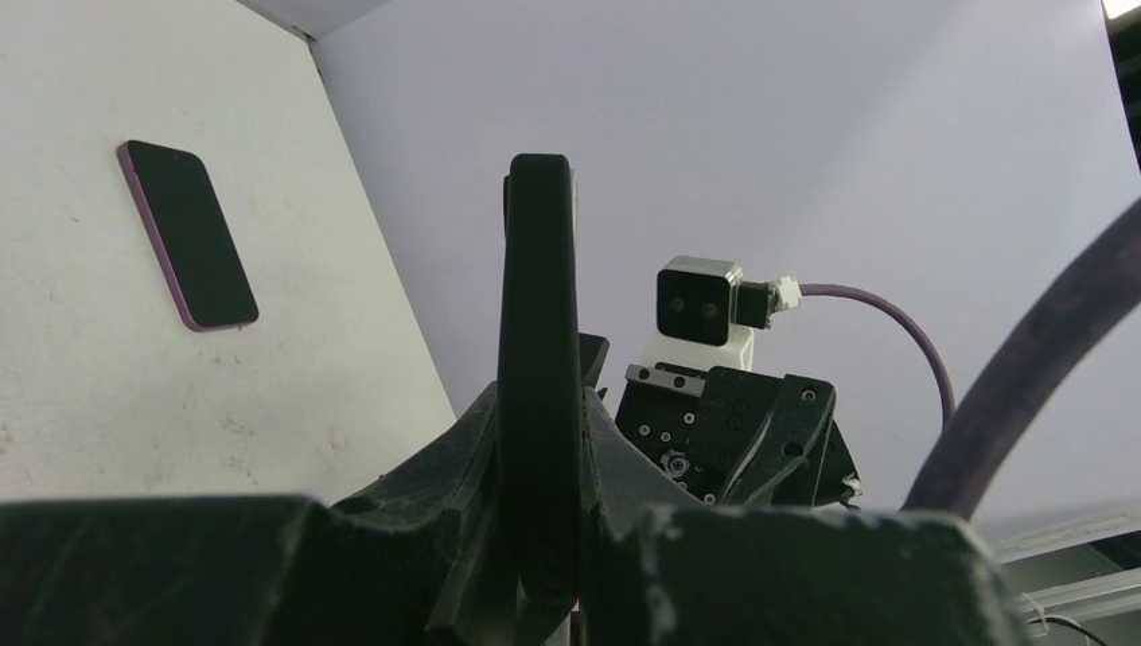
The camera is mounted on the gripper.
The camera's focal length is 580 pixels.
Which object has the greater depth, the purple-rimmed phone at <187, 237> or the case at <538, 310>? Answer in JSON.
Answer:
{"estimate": "purple-rimmed phone"}
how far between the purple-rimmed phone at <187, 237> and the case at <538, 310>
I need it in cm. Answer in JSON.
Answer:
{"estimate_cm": 45.0}
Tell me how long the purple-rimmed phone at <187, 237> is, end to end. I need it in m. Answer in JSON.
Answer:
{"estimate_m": 0.148}
